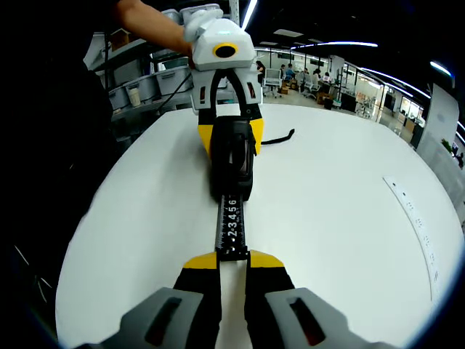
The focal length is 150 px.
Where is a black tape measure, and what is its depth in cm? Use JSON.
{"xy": [231, 249], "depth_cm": 12.1}
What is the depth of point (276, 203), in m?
0.178
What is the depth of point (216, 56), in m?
0.142
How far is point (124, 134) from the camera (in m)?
1.360
